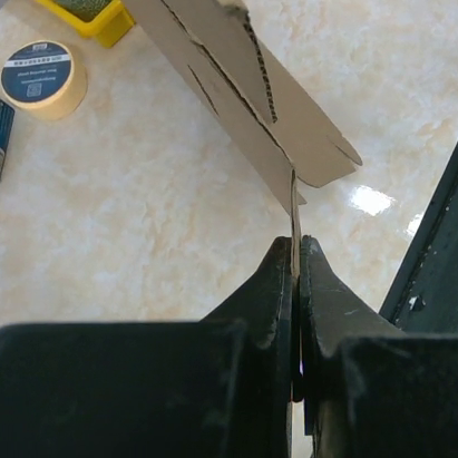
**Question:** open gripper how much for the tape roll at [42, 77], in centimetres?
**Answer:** 10.9 cm, roughly.

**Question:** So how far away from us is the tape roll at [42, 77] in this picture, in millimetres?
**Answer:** The camera is 573 mm from the tape roll at [42, 77].

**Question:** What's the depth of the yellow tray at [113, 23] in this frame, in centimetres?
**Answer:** That's 60.1 cm.

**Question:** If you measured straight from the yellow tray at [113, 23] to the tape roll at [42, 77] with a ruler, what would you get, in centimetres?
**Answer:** approx 11.9 cm

